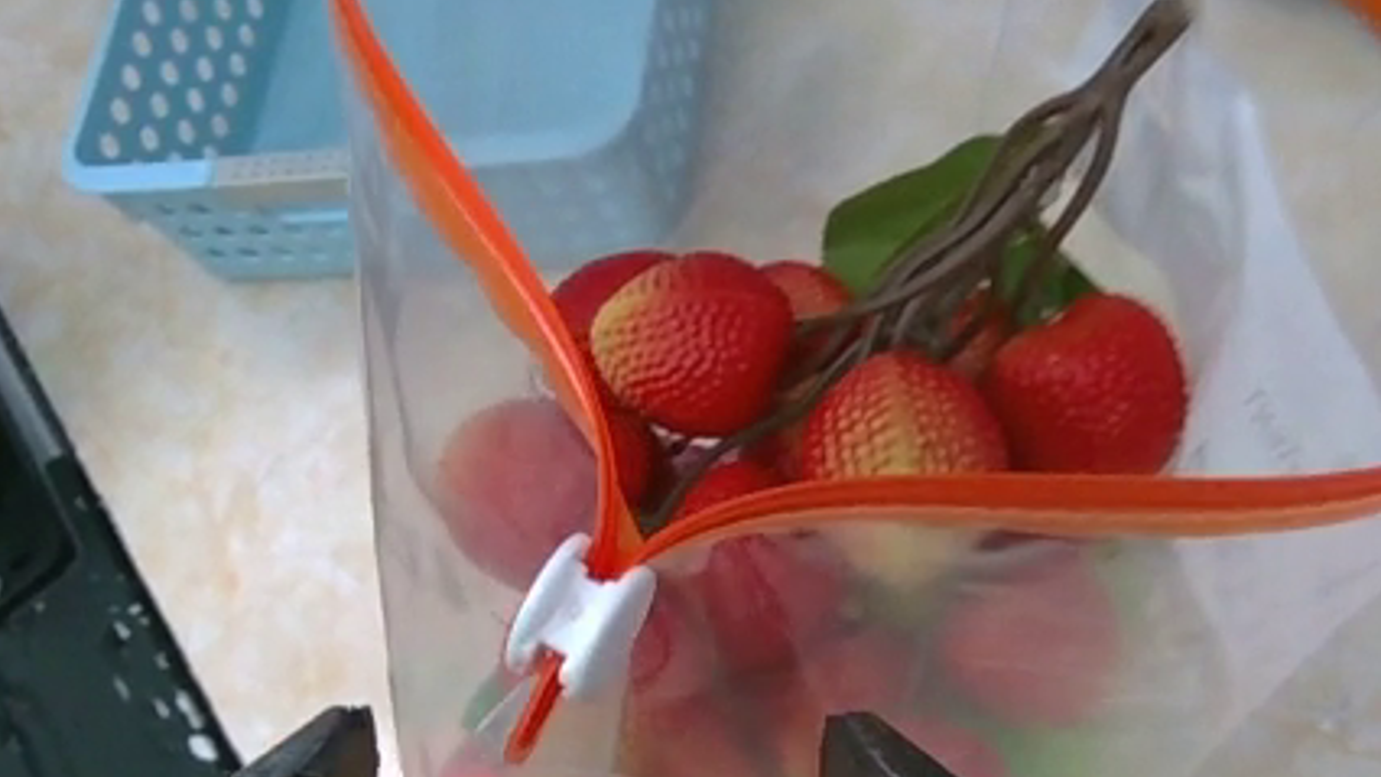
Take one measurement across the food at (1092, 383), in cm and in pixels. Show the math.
Real span ≈ 3.6 cm
Edge pixels: (982, 383), (1184, 383)
Apparent span = 1184 - 982 = 202 px
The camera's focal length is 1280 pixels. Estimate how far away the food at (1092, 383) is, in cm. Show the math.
Depth = focal length · real span / apparent span = 1280 · 3.6 / 202 = 22.8 cm
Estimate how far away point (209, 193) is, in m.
0.413
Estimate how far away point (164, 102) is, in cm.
47.4
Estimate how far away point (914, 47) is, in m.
0.449
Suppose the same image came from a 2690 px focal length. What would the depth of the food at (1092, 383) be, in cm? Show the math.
Depth = focal length · real span / apparent span = 2690 · 3.6 / 202 = 47.9 cm
